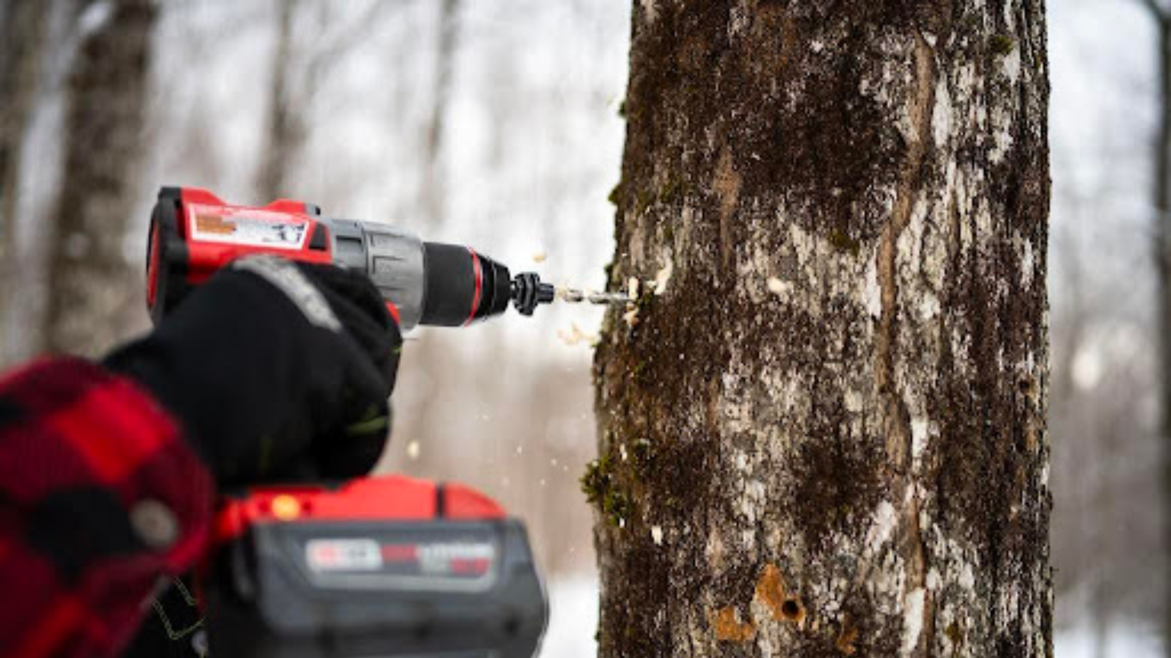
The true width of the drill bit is 0.8 centimetres.
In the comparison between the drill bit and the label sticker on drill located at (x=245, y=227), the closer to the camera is the label sticker on drill.
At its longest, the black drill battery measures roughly 13.4 centimetres.
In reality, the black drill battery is 7.2 centimetres wide.
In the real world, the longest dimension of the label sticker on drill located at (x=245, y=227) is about 5.9 centimetres.
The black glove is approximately 11.8 centimetres in width.
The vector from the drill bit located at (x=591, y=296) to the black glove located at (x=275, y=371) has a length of 26.7 centimetres.
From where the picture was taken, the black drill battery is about 49.6 centimetres away.
